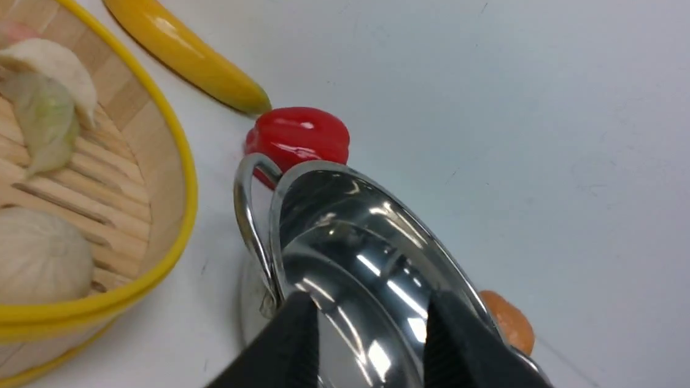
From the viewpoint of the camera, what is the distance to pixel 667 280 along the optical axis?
739 mm

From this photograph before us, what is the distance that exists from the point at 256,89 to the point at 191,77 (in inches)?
2.56

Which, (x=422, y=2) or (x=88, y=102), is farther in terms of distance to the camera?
(x=422, y=2)

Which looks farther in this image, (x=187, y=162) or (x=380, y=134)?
(x=380, y=134)

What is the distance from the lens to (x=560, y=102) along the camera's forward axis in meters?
0.59

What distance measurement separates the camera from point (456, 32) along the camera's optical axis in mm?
551

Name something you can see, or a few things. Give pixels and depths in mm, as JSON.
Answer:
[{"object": "pot", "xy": [348, 253], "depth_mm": 485}]

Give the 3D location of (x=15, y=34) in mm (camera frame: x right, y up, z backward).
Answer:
(-180, 87, -311)

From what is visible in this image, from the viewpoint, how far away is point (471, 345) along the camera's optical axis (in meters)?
0.09

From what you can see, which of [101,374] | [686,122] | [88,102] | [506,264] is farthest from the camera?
[506,264]

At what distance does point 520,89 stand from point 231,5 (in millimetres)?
307

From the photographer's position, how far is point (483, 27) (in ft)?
1.80

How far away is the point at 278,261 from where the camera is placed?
0.32m

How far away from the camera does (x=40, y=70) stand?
0.30 metres

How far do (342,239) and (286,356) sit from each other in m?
0.39

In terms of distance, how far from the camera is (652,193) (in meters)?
0.66

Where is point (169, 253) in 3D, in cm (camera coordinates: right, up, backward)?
(-8.5, -2.9, -27.3)

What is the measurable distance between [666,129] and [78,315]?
61.2cm
